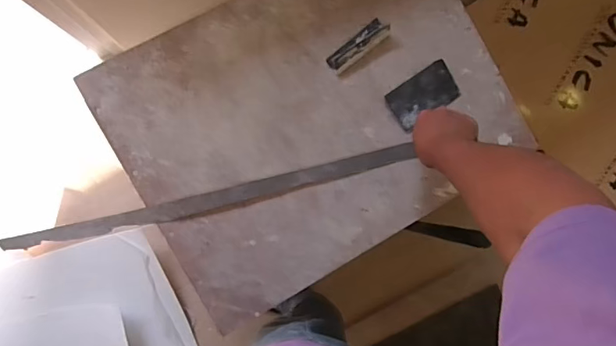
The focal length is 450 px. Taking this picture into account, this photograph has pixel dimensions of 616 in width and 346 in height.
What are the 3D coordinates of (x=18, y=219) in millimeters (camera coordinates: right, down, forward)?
(-1070, 168, 1728)

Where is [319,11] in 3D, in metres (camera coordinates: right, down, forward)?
(0.021, -0.262, 0.717)

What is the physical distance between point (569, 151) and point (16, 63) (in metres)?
1.892

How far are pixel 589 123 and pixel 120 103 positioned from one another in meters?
1.319

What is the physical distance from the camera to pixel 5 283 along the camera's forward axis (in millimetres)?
1217

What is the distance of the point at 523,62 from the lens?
53.69 inches

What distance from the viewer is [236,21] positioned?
69.9cm

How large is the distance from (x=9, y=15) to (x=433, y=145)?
5.213 feet

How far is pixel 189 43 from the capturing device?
0.692 meters

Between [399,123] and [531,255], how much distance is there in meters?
0.465

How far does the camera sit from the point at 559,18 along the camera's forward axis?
50.71 inches

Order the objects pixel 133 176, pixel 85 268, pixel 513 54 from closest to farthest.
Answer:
pixel 133 176
pixel 85 268
pixel 513 54

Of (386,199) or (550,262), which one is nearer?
(550,262)

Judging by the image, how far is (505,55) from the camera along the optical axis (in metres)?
1.383

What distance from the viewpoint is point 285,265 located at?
0.707 m

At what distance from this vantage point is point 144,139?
27.39 inches

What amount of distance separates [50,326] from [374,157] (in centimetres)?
106.0

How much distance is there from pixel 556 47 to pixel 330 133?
38.69 inches

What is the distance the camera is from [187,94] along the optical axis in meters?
0.697

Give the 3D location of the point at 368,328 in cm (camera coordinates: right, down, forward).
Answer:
(18.5, 46.2, 134.3)

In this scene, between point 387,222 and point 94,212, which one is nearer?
point 387,222

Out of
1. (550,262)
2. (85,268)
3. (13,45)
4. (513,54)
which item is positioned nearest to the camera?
(550,262)

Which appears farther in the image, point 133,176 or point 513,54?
point 513,54
